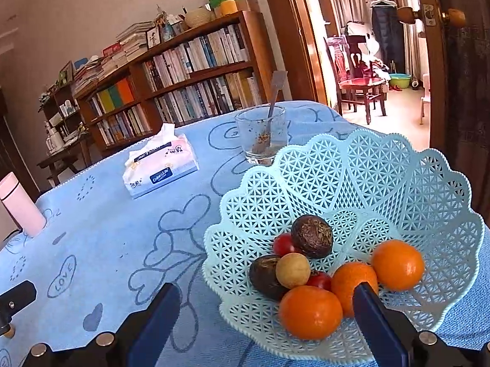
> How wide does the dark brown fruit at (312, 233) measure (centimetres)?
3.4
> In this picture, how far from the camera is the dark brown fruit at (312, 233) (centimetres)?
19.9
> Which has the lower depth value, the tissue pack or the turquoise lattice basket?
turquoise lattice basket
